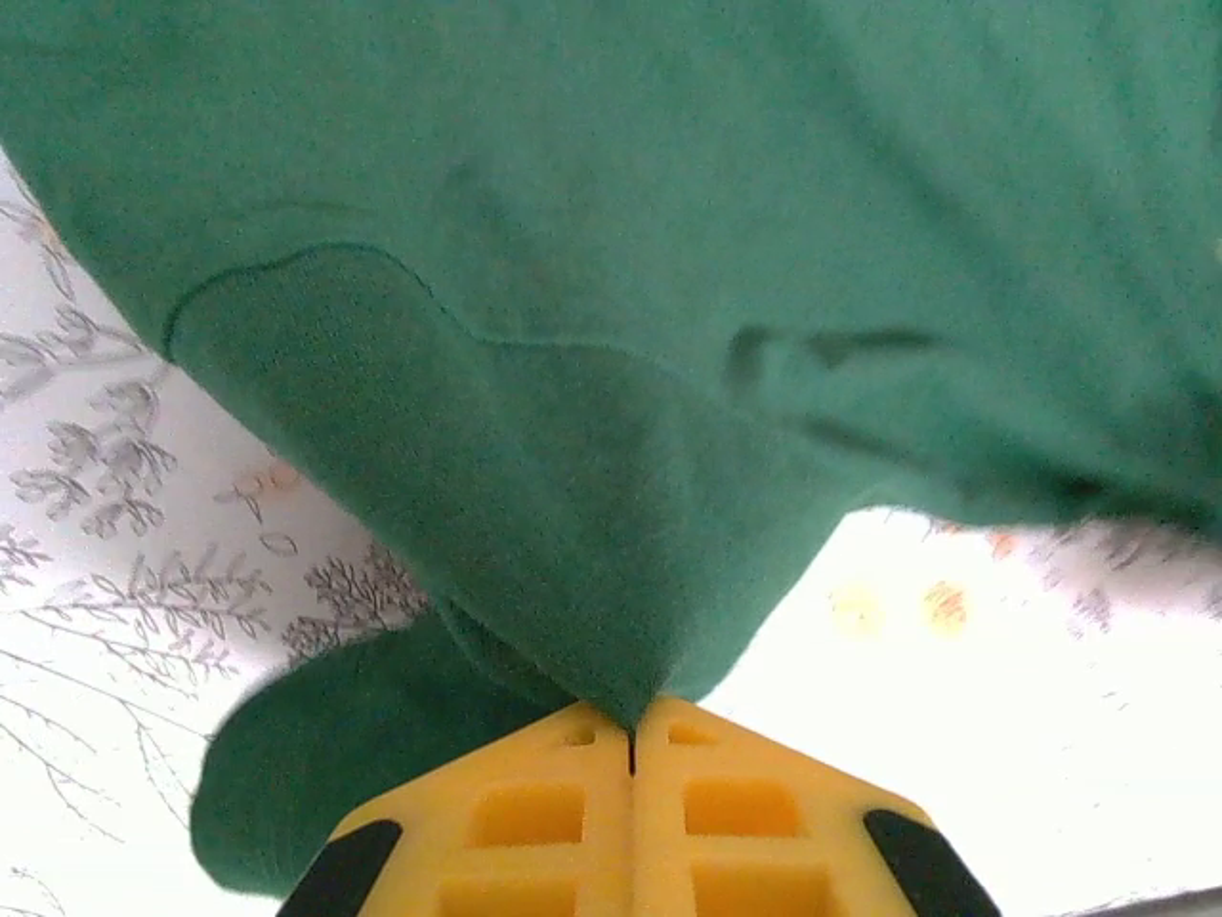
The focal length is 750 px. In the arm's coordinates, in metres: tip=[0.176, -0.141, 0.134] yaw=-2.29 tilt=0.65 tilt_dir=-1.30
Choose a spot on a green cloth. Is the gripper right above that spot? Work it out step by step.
Green cloth: at (613, 295)
Spot straight below the gripper: (458, 617)
Offset right in the image ≈ 0.044 m
Offset up in the image ≈ 0.093 m
Image right, in the arm's axes = (cos(yaw), sin(yaw)) = (cos(-2.29), sin(-2.29)) = (-0.659, -0.752)
Image up, in the arm's axes = (-sin(yaw), cos(yaw)) = (0.752, -0.659)
Move = offset right · image right + offset up · image up = 0.044 · (-0.659, -0.752) + 0.093 · (0.752, -0.659) = (0.041, -0.094) m
Goal = tip + move = (0.176, -0.141) + (0.041, -0.094) = (0.217, -0.235) m
Length of the move = √(0.041² + (-0.094)²) = 0.103 m
Lined up (within 0.02 m)? 0.103 ≥ 0.02, so no
